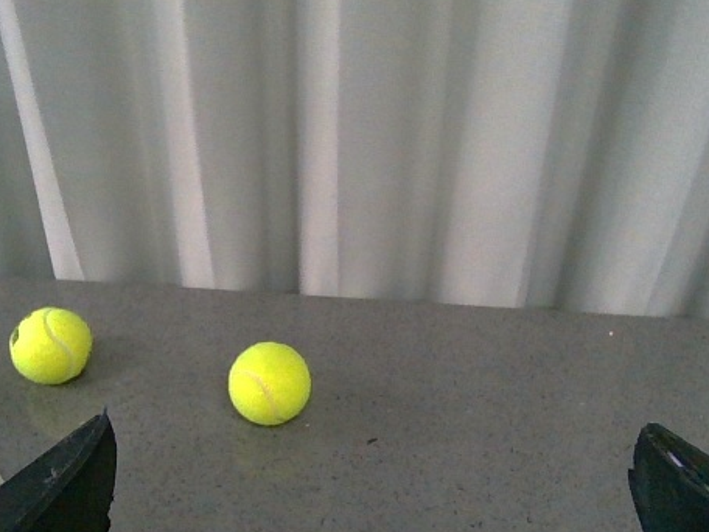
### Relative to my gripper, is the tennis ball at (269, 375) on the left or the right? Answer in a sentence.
The tennis ball at (269, 375) is positioned to the gripper's left.

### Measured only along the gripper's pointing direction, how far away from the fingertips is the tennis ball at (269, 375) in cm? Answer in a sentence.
To be level with the tennis ball at (269, 375), the gripper must still advance 32.5 centimeters.

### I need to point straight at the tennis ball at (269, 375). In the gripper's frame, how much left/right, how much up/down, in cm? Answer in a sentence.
It's 4.4 centimeters left and 23.4 centimeters down in the gripper's frame.

